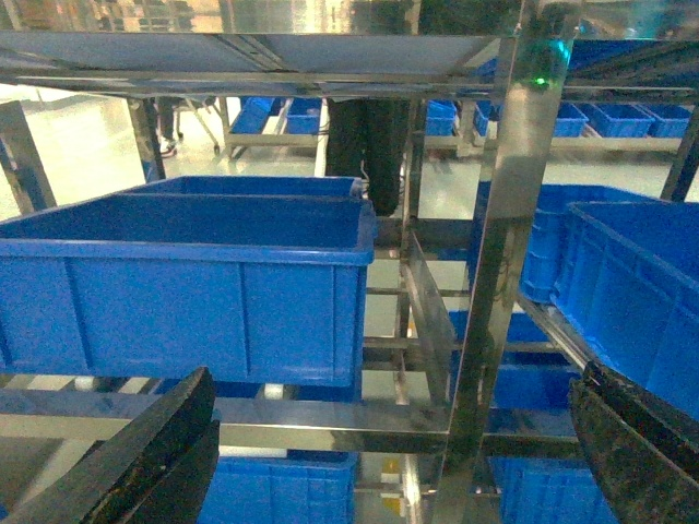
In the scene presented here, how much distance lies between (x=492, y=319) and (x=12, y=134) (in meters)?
1.112

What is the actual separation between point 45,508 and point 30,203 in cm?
119.4

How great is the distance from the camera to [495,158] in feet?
1.043

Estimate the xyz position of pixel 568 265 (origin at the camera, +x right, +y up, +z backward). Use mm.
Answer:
(318, 12, -673)

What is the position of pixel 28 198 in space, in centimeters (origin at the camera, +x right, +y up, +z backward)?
(-75.9, 17.4, -100.7)

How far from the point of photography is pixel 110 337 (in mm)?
507

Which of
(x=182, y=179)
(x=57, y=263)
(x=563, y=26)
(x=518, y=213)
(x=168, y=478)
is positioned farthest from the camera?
(x=182, y=179)

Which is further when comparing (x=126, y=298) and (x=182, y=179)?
(x=182, y=179)

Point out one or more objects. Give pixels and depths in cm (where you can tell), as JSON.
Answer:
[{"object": "crate", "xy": [185, 284], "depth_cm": 47.5}, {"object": "shelf post", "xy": [504, 274]}]

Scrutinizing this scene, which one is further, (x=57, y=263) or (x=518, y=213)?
(x=57, y=263)

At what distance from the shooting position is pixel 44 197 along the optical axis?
103.4cm

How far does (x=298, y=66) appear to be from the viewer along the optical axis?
1.633 ft

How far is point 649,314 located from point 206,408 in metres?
0.515

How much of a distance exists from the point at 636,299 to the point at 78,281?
0.623 metres

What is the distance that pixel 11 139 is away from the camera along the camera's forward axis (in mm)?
967

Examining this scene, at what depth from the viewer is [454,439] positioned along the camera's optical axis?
46.2cm

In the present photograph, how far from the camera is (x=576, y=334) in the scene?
2.201 ft

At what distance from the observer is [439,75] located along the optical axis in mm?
528
